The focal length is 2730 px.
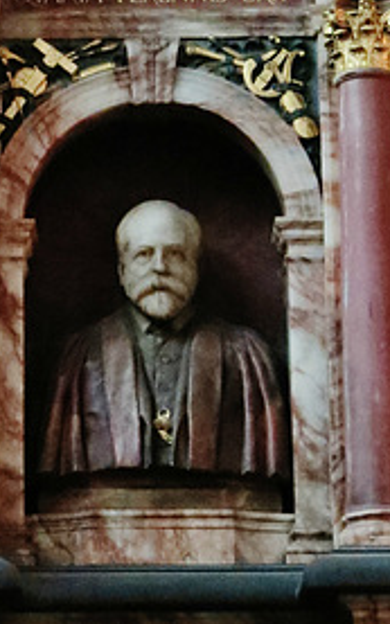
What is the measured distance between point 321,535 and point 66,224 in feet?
6.24

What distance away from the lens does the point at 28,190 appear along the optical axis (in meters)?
11.4

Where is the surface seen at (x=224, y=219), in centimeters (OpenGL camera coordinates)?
(13, 40, -1193)

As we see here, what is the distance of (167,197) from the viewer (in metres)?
12.0

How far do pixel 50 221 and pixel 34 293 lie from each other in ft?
1.13

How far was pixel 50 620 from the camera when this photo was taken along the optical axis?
10.8m

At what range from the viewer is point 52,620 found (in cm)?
1077

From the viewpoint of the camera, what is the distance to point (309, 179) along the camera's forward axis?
11.4m

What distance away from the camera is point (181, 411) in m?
11.2

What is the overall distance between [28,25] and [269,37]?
1028 mm

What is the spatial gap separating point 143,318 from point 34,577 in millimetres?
1294

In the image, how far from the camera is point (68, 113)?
11.5 meters

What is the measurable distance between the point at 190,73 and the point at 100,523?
78.0 inches

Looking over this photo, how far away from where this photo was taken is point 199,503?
1111 cm

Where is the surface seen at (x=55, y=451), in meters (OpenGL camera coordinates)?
(-0.57, -0.57, -11.17)

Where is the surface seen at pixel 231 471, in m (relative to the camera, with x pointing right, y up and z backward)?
(0.15, -0.65, -11.15)

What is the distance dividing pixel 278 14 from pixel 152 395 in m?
1.74

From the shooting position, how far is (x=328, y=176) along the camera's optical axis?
11.4 m
